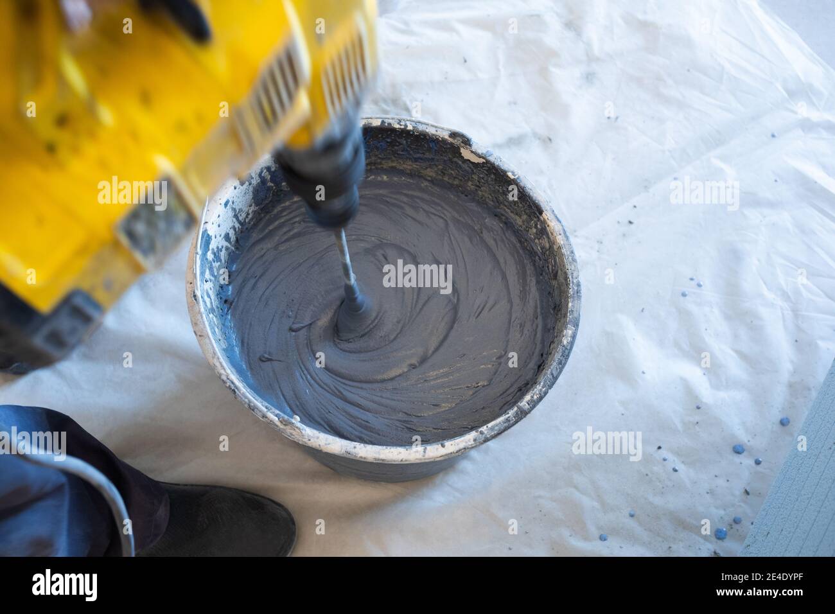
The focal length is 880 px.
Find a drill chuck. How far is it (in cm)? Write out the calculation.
Pixel: (328, 178)
Edge pixels: (318, 224), (354, 122)
Size in pixels = sqrt((354 - 318)^2 + (224 - 122)^2) = 108 px
Actual size ≈ 6.9 cm
Distance from the camera = focal length * actual size / size in pixels = 880 * 6.9 / 108 = 56.2 cm
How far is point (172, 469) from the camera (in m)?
0.87
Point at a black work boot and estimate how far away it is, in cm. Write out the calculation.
Pixel: (222, 524)
Edge pixels: (169, 522), (294, 527)
Size in pixels = sqrt((294 - 169)^2 + (527 - 522)^2) = 125 px
Actual size ≈ 12.2 cm
Distance from the camera = focal length * actual size / size in pixels = 880 * 12.2 / 125 = 85.9 cm
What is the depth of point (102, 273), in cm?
48.2
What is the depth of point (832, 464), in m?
0.88
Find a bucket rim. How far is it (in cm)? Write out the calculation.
Pixel: (423, 449)
Edge pixels: (226, 386), (577, 269)
Size in pixels = sqrt((577 - 226)^2 + (386 - 269)^2) = 370 px
Actual size ≈ 29.5 cm
Distance from the camera = focal length * actual size / size in pixels = 880 * 29.5 / 370 = 70.2 cm
